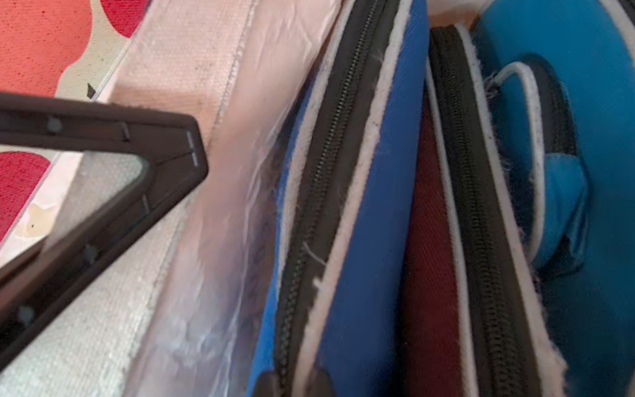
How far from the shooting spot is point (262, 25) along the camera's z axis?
0.440 ft

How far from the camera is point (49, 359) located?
0.103 m

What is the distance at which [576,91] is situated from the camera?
0.500 feet

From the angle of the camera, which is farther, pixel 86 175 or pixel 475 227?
pixel 475 227

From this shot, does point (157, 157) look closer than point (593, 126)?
Yes

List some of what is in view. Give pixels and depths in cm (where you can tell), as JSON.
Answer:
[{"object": "maroon case", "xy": [429, 309], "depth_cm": 12.4}, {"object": "blue case", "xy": [367, 202]}]

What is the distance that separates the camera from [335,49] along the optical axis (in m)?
0.139

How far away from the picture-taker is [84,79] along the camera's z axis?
1.544 ft

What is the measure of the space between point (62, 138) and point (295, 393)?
0.062 m

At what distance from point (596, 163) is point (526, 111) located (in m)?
0.025

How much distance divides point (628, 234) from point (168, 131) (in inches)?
4.93

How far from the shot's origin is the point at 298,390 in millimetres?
90

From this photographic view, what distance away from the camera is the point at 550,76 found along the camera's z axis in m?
0.158

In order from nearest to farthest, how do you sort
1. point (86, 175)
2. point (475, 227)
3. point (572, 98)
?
point (86, 175)
point (475, 227)
point (572, 98)

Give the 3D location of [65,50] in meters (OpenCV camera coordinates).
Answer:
(-0.257, -0.140, 0.438)

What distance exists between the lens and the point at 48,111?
8.0 cm

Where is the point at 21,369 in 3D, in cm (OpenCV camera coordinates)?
(-6.5, 3.4, 10.1)

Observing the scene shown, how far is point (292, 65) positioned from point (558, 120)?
87mm
